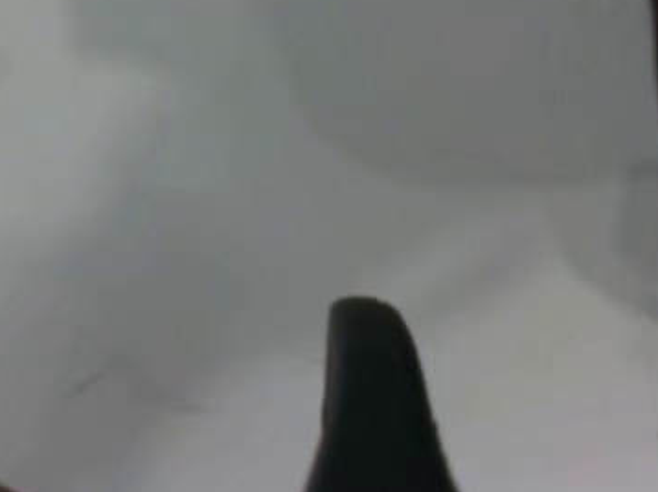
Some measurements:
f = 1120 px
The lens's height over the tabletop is 9.2 in.
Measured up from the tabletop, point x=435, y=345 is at 0.0 in.
